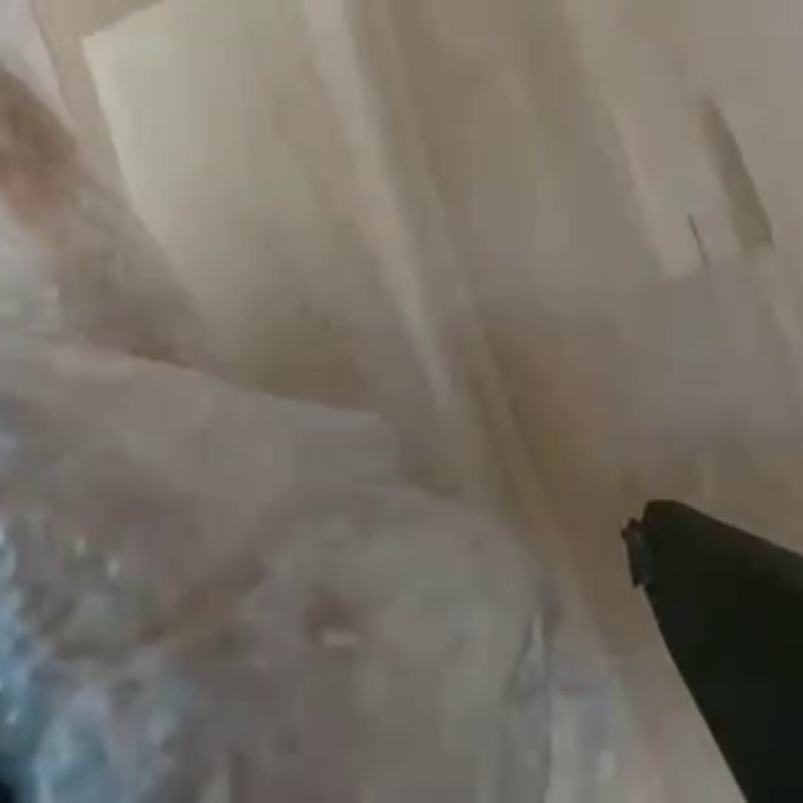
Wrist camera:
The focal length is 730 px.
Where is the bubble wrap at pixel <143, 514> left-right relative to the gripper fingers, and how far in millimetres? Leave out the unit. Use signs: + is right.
-38
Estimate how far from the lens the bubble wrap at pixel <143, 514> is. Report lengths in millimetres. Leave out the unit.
99
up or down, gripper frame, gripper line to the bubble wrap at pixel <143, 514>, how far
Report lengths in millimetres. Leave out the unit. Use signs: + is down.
-7
